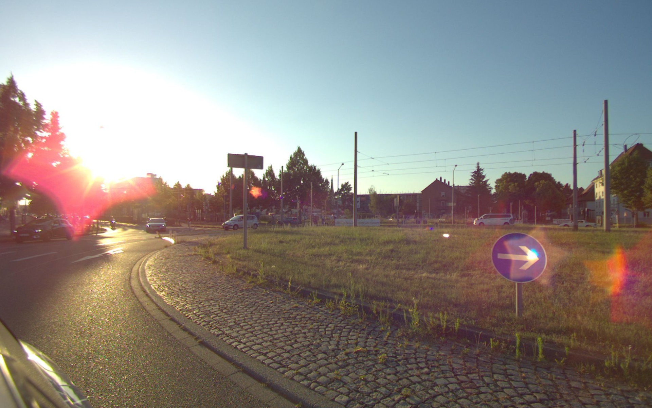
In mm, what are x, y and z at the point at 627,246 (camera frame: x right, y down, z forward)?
(9436, 1310, 10429)

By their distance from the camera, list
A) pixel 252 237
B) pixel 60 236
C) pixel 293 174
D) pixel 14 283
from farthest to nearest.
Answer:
pixel 293 174
pixel 60 236
pixel 252 237
pixel 14 283

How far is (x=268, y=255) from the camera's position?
9.06 m

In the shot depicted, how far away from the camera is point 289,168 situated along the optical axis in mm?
68385

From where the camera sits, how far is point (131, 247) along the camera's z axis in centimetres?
1581

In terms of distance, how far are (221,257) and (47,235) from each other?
18.3m

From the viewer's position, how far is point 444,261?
790 centimetres

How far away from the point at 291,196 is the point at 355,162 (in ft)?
123

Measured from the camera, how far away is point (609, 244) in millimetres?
10827

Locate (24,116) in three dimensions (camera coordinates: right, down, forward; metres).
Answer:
(-23.46, -6.65, 26.79)

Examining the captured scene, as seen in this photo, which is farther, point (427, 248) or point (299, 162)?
point (299, 162)

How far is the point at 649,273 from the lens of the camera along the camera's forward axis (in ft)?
19.7

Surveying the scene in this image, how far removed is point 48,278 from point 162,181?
2288 inches

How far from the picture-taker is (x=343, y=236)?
16.0 m

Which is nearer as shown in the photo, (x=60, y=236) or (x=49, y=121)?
(x=60, y=236)

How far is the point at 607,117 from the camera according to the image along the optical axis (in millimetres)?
21895

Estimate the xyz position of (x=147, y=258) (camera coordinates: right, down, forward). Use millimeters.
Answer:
(-5608, 1757, 10973)

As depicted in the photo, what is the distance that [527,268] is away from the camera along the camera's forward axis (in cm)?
686

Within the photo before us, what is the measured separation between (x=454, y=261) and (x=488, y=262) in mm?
725

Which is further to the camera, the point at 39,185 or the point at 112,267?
the point at 39,185

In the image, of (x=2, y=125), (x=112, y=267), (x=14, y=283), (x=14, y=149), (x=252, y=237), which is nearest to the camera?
(x=14, y=283)

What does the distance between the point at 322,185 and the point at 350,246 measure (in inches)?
2276

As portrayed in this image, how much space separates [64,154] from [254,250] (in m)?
29.1
